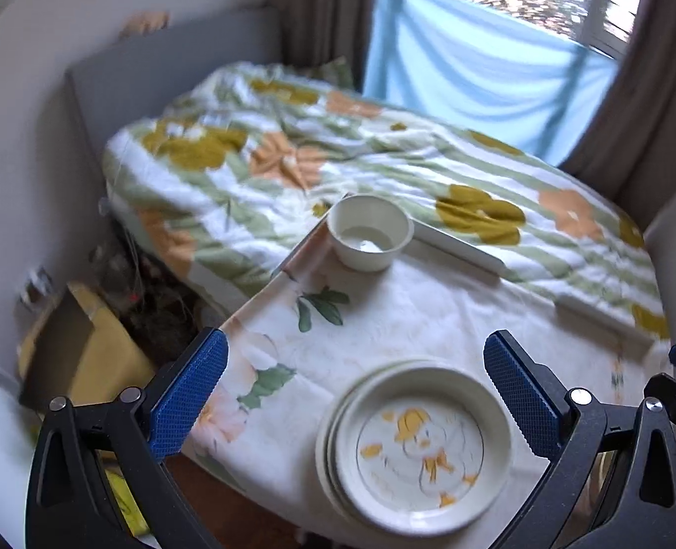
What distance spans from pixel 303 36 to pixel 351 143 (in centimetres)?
82.7

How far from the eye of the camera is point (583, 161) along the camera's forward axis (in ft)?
3.09

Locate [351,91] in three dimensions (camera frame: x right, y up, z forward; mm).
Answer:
(54, 885, 1294)

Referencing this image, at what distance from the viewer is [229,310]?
0.65 metres

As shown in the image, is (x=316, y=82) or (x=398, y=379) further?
(x=316, y=82)

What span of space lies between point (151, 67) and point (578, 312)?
1.26 metres

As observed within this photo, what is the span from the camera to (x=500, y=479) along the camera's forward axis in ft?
0.71

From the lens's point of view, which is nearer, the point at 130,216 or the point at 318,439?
the point at 318,439

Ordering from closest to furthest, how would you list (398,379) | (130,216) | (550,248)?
(398,379) → (130,216) → (550,248)

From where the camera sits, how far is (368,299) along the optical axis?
0.38 metres

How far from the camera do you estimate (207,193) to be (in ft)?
2.22

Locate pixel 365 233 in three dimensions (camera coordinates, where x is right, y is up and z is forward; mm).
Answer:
(39, 58, 433)

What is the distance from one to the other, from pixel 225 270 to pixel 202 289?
0.09 m

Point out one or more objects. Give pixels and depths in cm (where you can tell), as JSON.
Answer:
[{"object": "cardboard box", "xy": [79, 343]}, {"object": "cloth-covered table", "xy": [407, 308], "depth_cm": 37.2}, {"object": "white bowl", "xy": [370, 233], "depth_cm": 43.2}, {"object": "flowered quilt", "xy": [357, 159], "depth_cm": 87.5}]

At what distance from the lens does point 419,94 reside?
1263 millimetres

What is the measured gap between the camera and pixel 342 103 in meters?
1.06

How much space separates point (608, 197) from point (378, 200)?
1.32 meters

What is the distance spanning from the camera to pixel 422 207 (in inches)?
29.73
